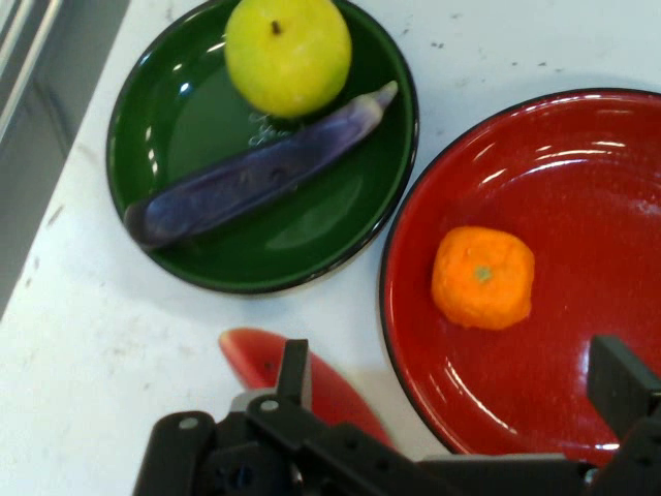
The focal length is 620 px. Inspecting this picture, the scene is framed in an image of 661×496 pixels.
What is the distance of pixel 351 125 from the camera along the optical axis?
1.343 feet

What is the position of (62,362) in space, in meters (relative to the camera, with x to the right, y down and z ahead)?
(-0.196, 0.084, 0.459)

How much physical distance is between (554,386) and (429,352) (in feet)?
0.248

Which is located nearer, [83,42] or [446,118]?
[446,118]

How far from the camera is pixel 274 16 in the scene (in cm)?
39.1

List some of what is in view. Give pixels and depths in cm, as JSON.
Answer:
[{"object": "green plate", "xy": [176, 114], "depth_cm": 47.4}, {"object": "eggplant", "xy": [248, 182], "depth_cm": 41.0}, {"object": "orange", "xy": [482, 277], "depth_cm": 35.0}]

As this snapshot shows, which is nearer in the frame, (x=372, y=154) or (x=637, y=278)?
(x=637, y=278)

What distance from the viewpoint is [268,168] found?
412mm

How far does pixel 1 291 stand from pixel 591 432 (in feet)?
1.978

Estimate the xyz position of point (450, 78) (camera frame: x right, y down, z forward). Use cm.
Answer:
(8.4, -11.8, 43.9)

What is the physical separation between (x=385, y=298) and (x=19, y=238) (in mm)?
505

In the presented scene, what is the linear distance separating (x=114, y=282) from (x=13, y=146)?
28.2 centimetres

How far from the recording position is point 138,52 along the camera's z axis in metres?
0.502

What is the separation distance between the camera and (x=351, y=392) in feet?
1.294

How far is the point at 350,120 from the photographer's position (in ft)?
1.343

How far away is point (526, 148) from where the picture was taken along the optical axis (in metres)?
0.400

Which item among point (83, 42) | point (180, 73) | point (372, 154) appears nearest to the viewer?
point (372, 154)

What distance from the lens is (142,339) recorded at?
44.9 centimetres
